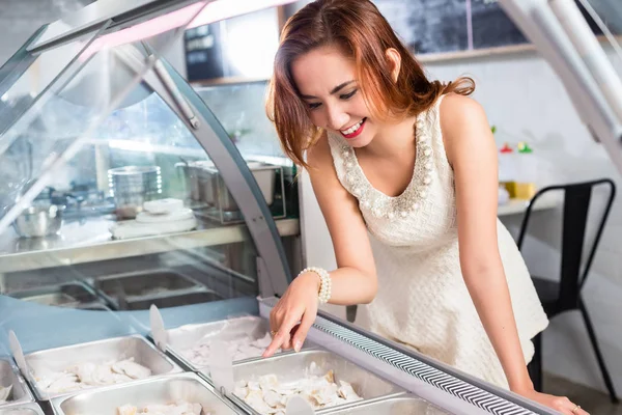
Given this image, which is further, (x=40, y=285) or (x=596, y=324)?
(x=596, y=324)

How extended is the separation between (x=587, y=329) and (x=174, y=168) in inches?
95.8

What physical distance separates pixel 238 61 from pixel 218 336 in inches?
52.5

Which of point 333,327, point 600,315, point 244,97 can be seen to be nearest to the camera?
point 333,327

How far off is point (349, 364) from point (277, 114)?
0.58 metres

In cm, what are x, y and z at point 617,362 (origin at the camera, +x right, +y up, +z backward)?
(154, -78, -368)

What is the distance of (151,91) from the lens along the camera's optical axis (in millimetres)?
2064

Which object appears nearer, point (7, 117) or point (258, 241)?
point (7, 117)

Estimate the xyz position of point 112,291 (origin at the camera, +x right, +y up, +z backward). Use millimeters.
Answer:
(-563, -237, -2074)

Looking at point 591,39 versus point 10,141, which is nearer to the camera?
point 591,39

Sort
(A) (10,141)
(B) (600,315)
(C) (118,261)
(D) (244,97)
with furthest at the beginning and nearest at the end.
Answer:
(B) (600,315) → (D) (244,97) → (C) (118,261) → (A) (10,141)

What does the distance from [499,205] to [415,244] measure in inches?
78.4

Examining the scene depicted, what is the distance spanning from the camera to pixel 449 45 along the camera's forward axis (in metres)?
4.10

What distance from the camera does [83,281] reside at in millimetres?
2031

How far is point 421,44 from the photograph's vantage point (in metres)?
4.26

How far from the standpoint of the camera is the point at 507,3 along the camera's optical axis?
734mm

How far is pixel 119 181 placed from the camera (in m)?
2.09

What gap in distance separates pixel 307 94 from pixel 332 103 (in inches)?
2.4

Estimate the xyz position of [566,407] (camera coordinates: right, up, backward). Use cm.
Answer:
(41, -32, -117)

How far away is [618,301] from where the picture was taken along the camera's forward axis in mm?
3586

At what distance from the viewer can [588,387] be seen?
12.6 feet

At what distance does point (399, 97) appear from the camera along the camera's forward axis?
5.08ft

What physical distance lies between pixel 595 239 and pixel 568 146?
1.60ft
